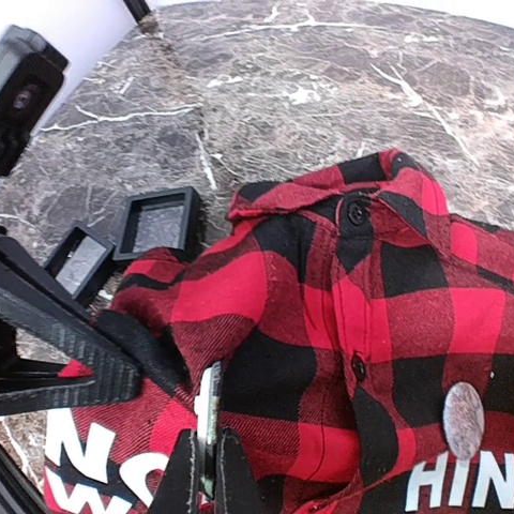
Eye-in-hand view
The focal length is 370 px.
Input: Let me know the depth of the plaid garment at [351, 299].
Output: 7 inches.
Input: Which direction and how far sideways to align the fingertips with the plaid garment at [351, 299]?
Output: Right by 3 inches.
Input: Report the depth value at the small dark button at [359, 368].
Output: 6 inches.
Input: quick check: the small dark button at [359, 368] left or right of the tool tip
Output: Right.
